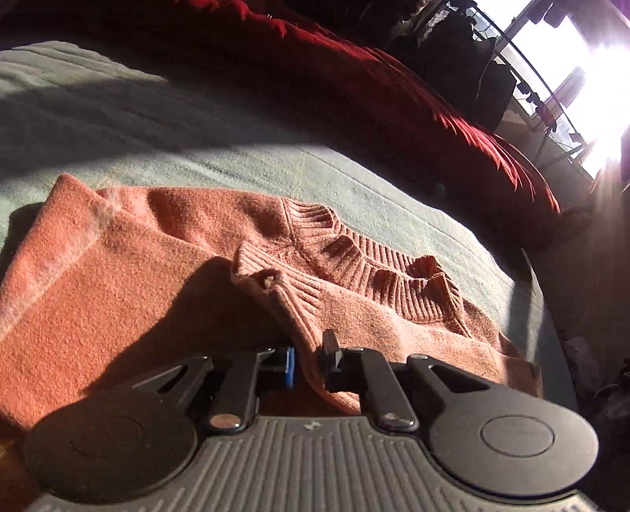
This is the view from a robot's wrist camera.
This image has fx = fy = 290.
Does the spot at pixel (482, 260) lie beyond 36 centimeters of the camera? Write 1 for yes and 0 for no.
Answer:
1
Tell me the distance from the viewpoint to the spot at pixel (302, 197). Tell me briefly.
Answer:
That's 27 centimeters.
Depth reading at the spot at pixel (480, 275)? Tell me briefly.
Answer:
Estimated at 41 centimeters.
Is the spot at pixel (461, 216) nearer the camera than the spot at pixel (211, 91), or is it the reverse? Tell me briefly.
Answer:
The spot at pixel (211, 91) is nearer.
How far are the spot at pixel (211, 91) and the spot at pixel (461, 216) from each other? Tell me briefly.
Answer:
Just about 51 centimeters.
